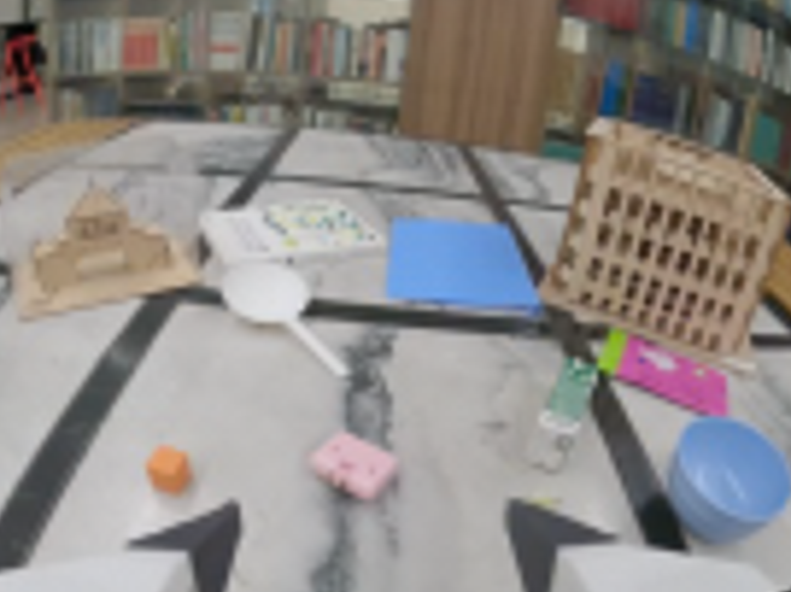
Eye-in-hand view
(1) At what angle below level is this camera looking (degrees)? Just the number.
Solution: 29
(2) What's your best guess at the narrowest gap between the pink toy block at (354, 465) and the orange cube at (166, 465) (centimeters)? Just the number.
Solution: 11
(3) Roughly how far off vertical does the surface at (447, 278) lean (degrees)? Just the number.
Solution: 89
